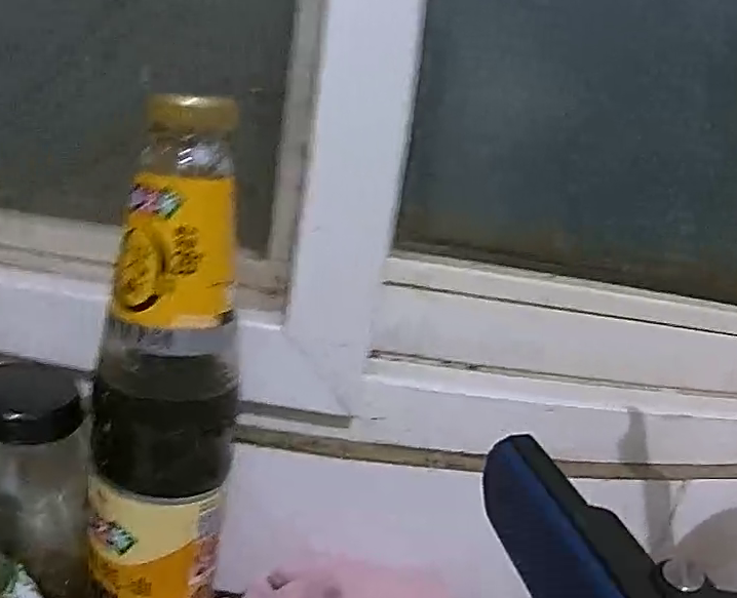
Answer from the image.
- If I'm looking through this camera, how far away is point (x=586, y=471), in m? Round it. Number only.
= 0.31
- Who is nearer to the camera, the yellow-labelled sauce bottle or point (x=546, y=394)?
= yellow-labelled sauce bottle
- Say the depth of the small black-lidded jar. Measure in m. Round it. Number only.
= 0.22
